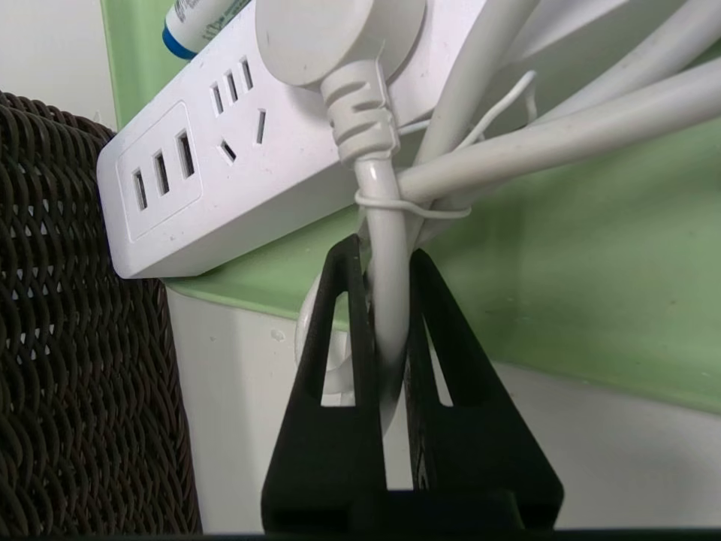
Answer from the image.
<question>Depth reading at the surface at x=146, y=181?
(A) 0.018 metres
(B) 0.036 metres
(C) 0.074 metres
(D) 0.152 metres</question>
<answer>D</answer>
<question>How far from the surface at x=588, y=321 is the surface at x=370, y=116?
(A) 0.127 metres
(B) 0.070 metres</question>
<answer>B</answer>
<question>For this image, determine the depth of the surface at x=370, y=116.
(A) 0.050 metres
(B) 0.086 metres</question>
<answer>B</answer>
